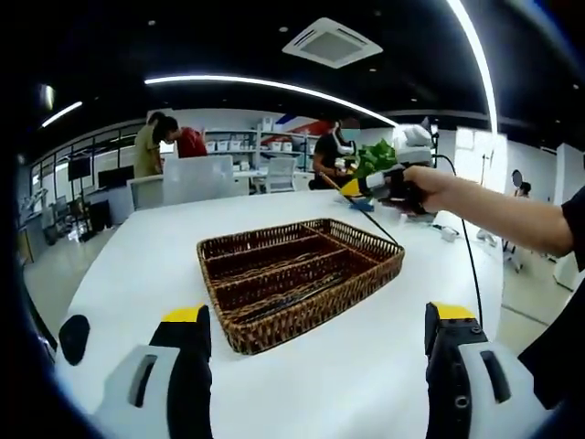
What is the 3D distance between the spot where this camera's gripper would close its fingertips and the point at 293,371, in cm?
11.8

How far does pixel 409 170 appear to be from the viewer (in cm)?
27.3

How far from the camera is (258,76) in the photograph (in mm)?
2504

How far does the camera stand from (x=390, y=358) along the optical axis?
0.582 feet

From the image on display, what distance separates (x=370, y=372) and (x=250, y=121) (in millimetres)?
4960

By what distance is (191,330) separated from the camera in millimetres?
70

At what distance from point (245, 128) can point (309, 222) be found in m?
4.501

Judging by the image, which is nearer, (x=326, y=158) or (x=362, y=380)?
(x=362, y=380)

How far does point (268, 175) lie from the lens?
2.557 m

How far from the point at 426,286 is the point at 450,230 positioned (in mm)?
350

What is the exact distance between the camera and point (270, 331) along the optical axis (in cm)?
18.4

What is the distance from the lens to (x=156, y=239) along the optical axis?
44.6 cm

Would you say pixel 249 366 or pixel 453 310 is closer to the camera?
pixel 453 310

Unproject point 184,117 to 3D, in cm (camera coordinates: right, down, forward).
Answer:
(-282.8, -241.7, 317.6)

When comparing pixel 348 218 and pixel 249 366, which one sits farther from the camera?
pixel 348 218

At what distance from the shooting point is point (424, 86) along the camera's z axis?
230.3cm

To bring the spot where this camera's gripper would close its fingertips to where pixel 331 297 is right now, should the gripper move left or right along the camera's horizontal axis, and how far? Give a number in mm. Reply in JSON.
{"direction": "right", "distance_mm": 30}

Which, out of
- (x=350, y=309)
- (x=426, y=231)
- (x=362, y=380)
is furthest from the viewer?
(x=426, y=231)

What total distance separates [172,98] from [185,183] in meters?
4.082

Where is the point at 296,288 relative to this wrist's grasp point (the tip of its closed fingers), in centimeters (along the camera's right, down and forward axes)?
(-1.8, 5.3, 17.8)

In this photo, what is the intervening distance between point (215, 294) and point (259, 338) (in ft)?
0.255

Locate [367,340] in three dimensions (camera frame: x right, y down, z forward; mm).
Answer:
(75, 149, 208)

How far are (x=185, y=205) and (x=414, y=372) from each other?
1058 mm

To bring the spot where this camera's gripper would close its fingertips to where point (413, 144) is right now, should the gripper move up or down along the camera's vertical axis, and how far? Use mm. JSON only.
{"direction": "up", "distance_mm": 183}

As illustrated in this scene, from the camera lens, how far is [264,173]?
289.4 cm

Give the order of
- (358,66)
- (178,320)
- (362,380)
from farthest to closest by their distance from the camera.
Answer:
(358,66) → (362,380) → (178,320)

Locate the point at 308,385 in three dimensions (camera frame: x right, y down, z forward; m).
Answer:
(-0.001, 0.167, 0.149)
